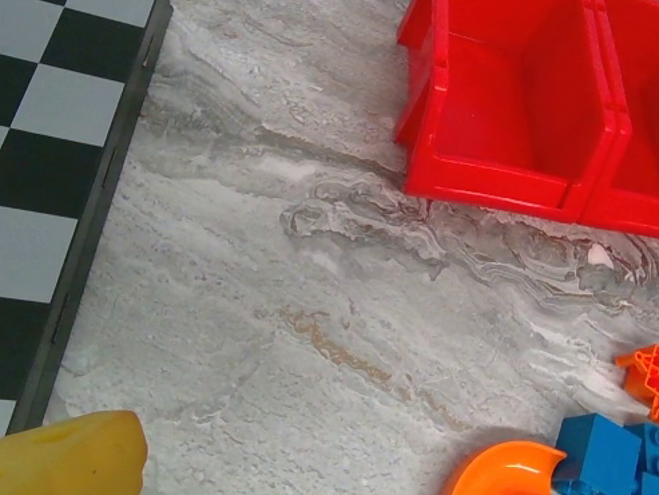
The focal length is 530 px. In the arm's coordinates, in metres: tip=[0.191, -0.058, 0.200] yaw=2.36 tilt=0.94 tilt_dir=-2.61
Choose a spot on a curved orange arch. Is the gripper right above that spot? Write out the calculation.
Curved orange arch: at (504, 478)
Going straight down, the gripper lands at: (277, 474)
Error right in the picture ≈ 0.119 m
Error up in the picture ≈ -0.001 m
Picture right, in the arm's axes = (cos(yaw), sin(yaw)) = (cos(2.36), sin(2.36)) = (-0.710, 0.704)
Picture up, in the arm's axes = (-sin(yaw), cos(yaw)) = (-0.704, -0.710)
Move = error right · picture right + error up · picture up = 0.119 · (-0.710, 0.704) + (-0.001) · (-0.704, -0.710) = (-0.084, 0.084) m
Target = tip + move = (0.191, -0.058) + (-0.084, 0.084) = (0.107, 0.026) m
Distance to move = √((-0.084)² + 0.084²) = 0.119 m
Lined up (within 0.02 m)? 0.119 ≥ 0.02, so no
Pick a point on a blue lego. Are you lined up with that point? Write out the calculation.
Blue lego: at (596, 471)
Going straight down, the gripper lands at: (277, 474)
Error right in the picture ≈ 0.165 m
Error up in the picture ≈ 0.001 m
Picture right, in the arm's axes = (cos(yaw), sin(yaw)) = (cos(2.36), sin(2.36)) = (-0.710, 0.704)
Picture up, in the arm's axes = (-sin(yaw), cos(yaw)) = (-0.704, -0.710)
Move = error right · picture right + error up · picture up = 0.165 · (-0.710, 0.704) + 0.001 · (-0.704, -0.710) = (-0.118, 0.115) m
Target = tip + move = (0.191, -0.058) + (-0.118, 0.115) = (0.073, 0.057) m
Distance to move = √((-0.118)² + 0.115²) = 0.165 m
Lined up (within 0.02 m)? 0.165 ≥ 0.02, so no
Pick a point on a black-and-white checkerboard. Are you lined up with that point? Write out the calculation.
Black-and-white checkerboard: at (67, 7)
Going straight down, the gripper lands at: (277, 474)
Error right in the picture ≈ -0.138 m
Error up in the picture ≈ 0.224 m
Picture right, in the arm's axes = (cos(yaw), sin(yaw)) = (cos(2.36), sin(2.36)) = (-0.710, 0.704)
Picture up, in the arm's axes = (-sin(yaw), cos(yaw)) = (-0.704, -0.710)
Move = error right · picture right + error up · picture up = -0.138 · (-0.710, 0.704) + 0.224 · (-0.704, -0.710) = (-0.060, -0.256) m
Target = tip + move = (0.191, -0.058) + (-0.060, -0.256) = (0.131, -0.314) m
Distance to move = √((-0.060)² + (-0.256)²) = 0.263 m
Lined up (within 0.02 m)? 0.263 ≥ 0.02, so no
